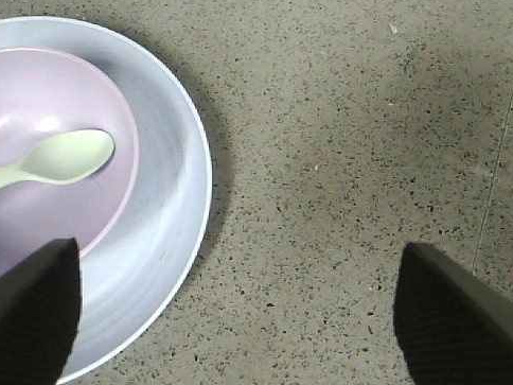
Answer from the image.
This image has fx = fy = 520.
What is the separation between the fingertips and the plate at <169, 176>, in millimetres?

216

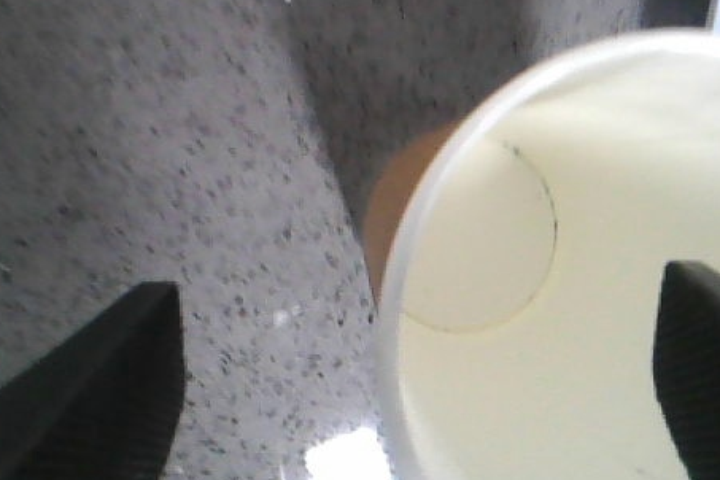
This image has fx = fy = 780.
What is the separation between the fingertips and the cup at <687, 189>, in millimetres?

72

